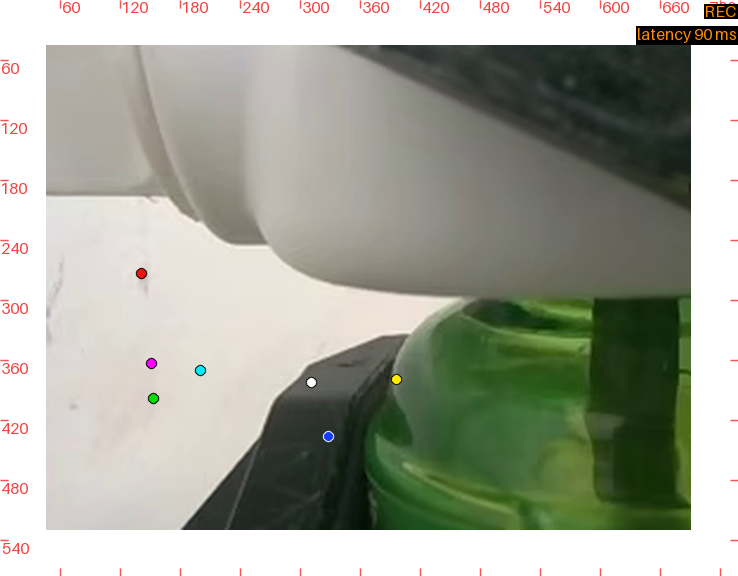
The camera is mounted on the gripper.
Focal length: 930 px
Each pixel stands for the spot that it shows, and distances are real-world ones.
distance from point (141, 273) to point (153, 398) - 4.9cm
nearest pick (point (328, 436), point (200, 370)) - point (328, 436)
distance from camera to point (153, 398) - 34.3cm
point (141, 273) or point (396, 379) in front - point (396, 379)
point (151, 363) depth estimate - 33.8cm
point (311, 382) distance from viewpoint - 8.0cm
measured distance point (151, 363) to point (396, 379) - 27.2cm
